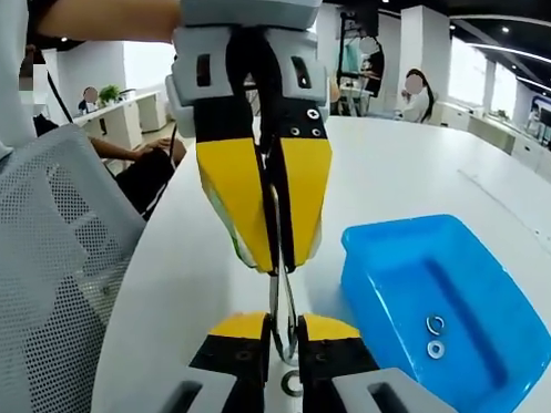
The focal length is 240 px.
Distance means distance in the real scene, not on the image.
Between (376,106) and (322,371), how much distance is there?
4.72 m

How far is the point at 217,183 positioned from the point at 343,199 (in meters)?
0.24

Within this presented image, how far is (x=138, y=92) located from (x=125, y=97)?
630 mm

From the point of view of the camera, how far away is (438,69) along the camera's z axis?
2877mm

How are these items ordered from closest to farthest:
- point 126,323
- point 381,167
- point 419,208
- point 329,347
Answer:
point 329,347, point 126,323, point 419,208, point 381,167

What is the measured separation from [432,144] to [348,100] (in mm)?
1814

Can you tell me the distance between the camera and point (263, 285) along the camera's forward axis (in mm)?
185

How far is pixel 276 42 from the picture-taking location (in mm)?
104

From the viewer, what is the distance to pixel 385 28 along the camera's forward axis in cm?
314.1

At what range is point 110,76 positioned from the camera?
3.27 m

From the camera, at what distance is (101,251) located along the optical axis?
0.662 ft

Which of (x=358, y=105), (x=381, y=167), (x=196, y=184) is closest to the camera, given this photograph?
(x=196, y=184)

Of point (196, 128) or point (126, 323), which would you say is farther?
point (126, 323)

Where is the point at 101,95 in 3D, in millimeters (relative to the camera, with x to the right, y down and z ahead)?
(-2619, -1650, 2485)

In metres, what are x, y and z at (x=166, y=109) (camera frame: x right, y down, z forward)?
(-2.099, -1.866, 3.882)

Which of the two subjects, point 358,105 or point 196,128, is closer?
point 196,128

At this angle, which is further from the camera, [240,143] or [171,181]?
[171,181]

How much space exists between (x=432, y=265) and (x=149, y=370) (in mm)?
256

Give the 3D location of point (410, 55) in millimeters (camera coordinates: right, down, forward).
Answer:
(2351, -2698, 3000)

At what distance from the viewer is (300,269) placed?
0.653 feet

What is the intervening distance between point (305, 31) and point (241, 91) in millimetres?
68

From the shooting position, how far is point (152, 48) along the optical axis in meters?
3.25

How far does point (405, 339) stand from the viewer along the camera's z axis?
0.13m
